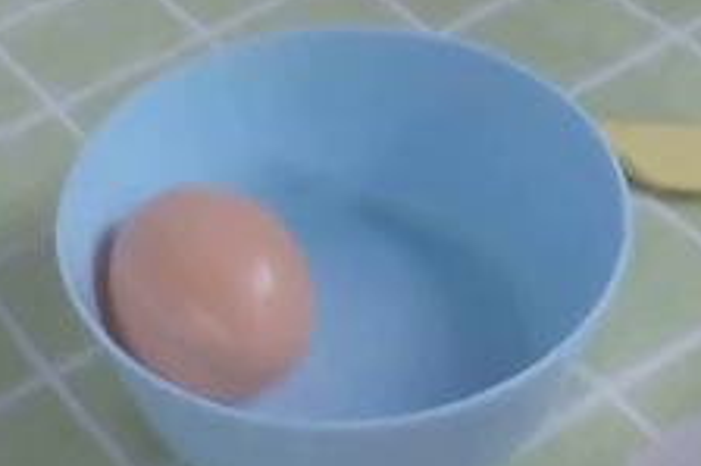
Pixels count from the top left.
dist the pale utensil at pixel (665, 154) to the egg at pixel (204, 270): 137 millimeters.
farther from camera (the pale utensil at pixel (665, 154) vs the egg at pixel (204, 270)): The pale utensil.
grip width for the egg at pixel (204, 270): 49 millimeters.
